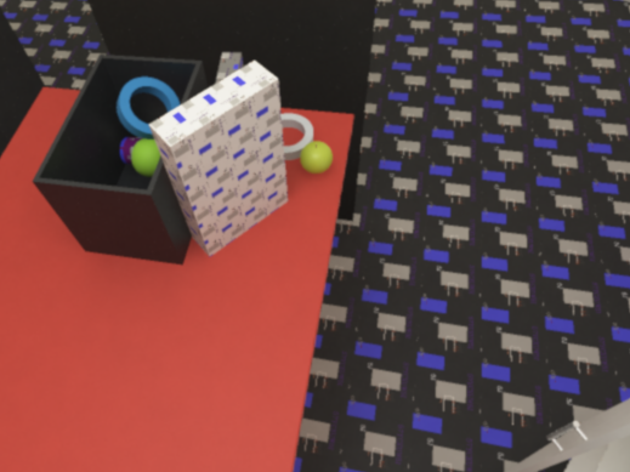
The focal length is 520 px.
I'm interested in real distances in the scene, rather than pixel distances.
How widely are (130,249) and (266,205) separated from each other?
0.868 feet

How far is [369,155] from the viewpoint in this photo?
2249mm

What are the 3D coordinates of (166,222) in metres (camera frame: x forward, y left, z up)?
(0.831, 0.245, 0.022)

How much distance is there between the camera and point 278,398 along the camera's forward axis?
0.812 meters

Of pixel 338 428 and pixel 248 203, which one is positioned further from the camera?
pixel 338 428

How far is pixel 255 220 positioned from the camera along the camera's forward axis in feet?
3.198

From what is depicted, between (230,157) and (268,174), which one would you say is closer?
(230,157)

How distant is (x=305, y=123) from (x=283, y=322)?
440mm

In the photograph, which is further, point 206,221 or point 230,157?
point 206,221

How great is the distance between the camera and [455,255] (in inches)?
78.35

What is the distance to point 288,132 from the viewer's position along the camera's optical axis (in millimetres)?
1110

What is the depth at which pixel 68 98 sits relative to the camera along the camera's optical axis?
1.177m

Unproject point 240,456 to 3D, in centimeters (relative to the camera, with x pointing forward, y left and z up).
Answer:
(76.6, 11.2, -33.2)

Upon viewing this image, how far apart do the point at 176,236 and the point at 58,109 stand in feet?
1.775

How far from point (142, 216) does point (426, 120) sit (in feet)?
5.860

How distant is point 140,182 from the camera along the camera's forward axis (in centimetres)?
103.8

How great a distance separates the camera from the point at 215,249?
943mm
